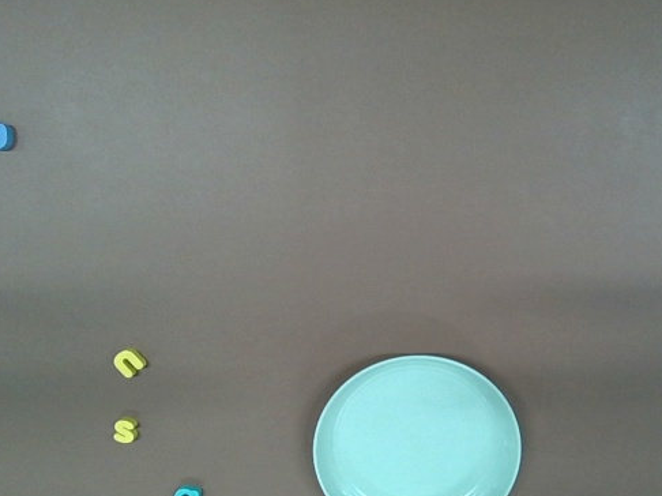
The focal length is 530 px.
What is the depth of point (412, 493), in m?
0.536
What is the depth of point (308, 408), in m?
0.518
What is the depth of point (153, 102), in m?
0.449
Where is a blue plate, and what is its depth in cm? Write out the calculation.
Pixel: (417, 446)
Edges: (313, 449), (521, 449)
Size in the image = 521 - 313 = 208 px
Actual size ~ 19.7 cm
Depth = focal length * actual size / size in the image = 530 * 19.7 / 208 = 50.2 cm
